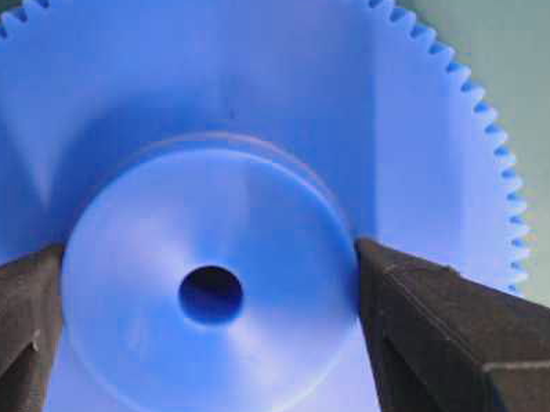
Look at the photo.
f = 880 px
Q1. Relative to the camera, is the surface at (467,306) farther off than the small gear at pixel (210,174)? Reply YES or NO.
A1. NO

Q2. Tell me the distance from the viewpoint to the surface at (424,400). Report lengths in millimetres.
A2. 135 mm

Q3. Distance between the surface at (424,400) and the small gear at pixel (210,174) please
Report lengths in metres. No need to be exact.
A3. 0.05 m

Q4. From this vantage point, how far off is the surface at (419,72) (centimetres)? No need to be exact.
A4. 16 cm

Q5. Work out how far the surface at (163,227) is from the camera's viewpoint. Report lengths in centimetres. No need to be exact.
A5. 16 cm

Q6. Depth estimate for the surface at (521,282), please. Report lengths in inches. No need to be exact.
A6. 8 in

